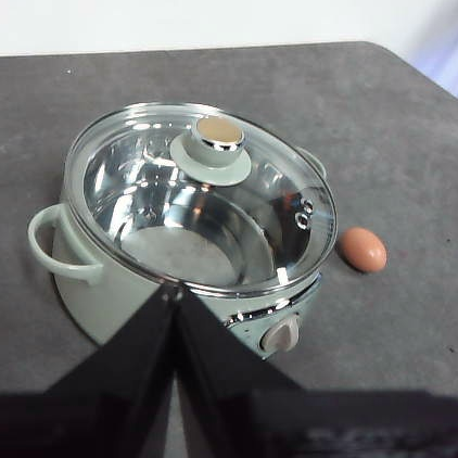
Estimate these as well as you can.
Prompt: Right or left: which way to slide the gripper toward the lid at column 141, row 198?
Response: left

Prompt: How much approach distance remains between the fingertips and the lid at column 141, row 198?
Response: 37.2 centimetres

